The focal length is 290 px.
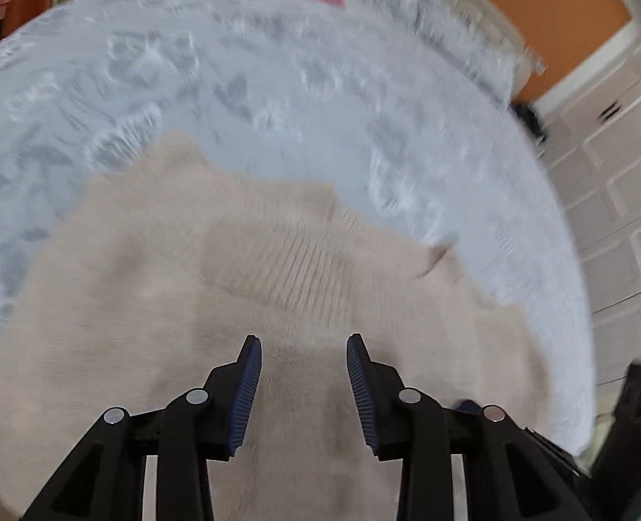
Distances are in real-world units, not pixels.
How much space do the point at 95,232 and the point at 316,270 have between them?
0.16 metres

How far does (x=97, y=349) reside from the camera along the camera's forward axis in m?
0.12

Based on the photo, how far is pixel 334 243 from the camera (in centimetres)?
23.1

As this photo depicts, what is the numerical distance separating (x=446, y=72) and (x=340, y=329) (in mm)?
1040

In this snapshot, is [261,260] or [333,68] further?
[333,68]

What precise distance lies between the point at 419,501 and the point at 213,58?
15.43 inches

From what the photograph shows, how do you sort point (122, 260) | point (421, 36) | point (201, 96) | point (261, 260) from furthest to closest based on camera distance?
point (421, 36) → point (201, 96) → point (261, 260) → point (122, 260)

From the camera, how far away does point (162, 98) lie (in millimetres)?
208

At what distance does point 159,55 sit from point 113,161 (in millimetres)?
173

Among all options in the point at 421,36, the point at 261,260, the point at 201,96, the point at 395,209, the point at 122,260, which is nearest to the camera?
the point at 122,260

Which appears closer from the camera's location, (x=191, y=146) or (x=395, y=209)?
(x=191, y=146)

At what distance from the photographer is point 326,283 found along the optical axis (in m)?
0.21

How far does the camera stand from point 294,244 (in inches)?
8.42

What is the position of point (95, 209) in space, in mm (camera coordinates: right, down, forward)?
(-151, -36, 150)

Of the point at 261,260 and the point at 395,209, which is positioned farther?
the point at 395,209

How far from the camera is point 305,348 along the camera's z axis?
0.18 meters

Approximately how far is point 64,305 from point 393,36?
41.36 inches

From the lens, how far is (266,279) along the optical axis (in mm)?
192

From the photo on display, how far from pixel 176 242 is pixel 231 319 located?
0.06m

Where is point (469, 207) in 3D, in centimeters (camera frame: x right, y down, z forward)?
(22.4, -8.1, 38.8)

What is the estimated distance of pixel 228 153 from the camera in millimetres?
219

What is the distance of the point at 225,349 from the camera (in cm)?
16.0

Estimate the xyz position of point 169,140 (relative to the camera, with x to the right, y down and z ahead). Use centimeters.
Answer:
(-12.1, -9.9, 19.7)
